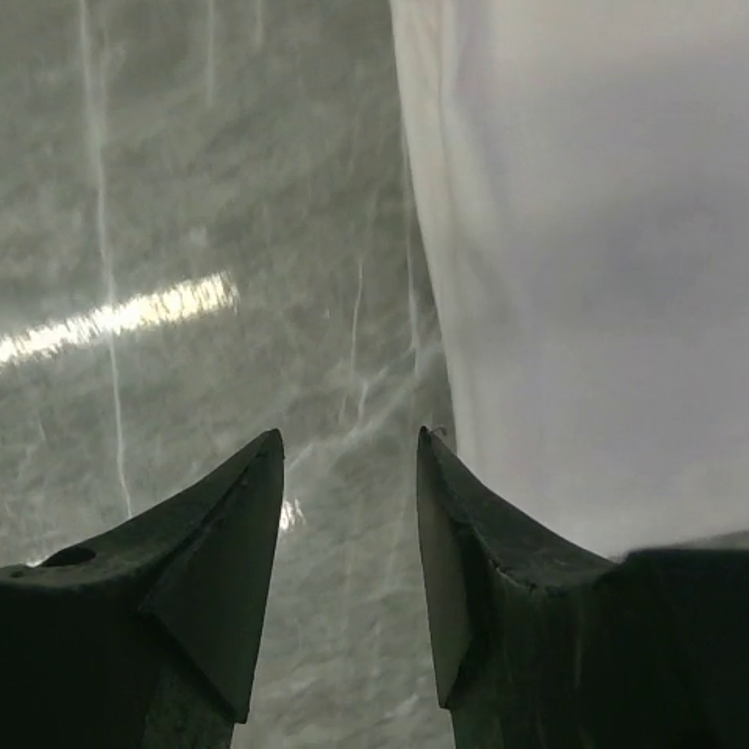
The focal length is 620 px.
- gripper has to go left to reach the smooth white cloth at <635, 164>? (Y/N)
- N
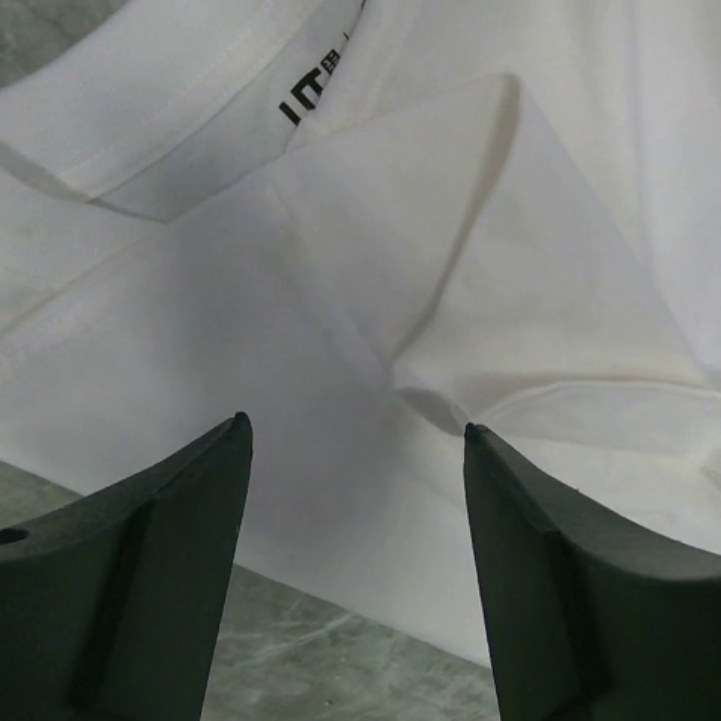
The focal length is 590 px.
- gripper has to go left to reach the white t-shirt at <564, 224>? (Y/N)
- N
